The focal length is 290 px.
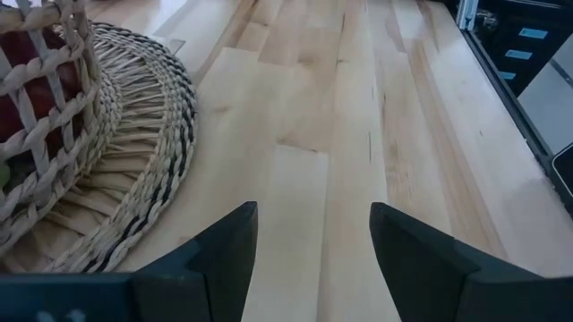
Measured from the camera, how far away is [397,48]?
15.86 inches

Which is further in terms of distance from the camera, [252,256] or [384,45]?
[384,45]

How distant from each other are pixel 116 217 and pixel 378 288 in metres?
0.172

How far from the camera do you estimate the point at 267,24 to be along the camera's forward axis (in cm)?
41.2

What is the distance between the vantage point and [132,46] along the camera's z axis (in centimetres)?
31.6

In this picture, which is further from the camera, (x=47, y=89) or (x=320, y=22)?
(x=320, y=22)

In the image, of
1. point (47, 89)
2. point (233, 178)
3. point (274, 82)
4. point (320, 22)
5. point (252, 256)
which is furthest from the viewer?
point (320, 22)

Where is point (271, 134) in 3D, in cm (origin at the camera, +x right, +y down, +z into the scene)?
(-1.5, -2.6, 25.7)

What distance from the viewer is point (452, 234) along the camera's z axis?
21.0 centimetres

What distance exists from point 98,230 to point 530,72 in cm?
78.6

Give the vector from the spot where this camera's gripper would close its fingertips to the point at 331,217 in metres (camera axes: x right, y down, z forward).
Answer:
(0.020, 0.019, 0.098)

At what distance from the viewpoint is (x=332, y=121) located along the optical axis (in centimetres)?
28.0

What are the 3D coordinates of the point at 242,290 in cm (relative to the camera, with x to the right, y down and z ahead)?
(-1.4, 3.7, 8.4)

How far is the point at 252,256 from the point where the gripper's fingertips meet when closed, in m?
0.029

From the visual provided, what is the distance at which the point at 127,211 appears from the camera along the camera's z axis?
0.191 m

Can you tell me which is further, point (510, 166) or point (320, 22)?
point (320, 22)

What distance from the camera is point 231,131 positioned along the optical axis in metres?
0.254

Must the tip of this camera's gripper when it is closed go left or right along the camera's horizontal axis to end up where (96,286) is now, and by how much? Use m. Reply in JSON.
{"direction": "left", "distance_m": 0.033}

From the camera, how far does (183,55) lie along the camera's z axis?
12.98 inches

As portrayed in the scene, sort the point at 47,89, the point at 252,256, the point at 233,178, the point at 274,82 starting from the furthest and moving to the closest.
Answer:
the point at 274,82
the point at 233,178
the point at 47,89
the point at 252,256

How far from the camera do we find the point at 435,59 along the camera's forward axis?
394 millimetres

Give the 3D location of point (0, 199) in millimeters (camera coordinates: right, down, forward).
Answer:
(-134, 16, 134)

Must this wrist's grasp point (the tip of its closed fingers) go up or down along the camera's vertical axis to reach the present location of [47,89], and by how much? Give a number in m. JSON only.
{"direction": "up", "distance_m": 0.060}

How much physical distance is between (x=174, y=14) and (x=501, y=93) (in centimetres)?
43.9

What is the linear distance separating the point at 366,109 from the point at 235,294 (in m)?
0.257

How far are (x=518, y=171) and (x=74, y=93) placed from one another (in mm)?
355

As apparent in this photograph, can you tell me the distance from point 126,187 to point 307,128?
15.5cm
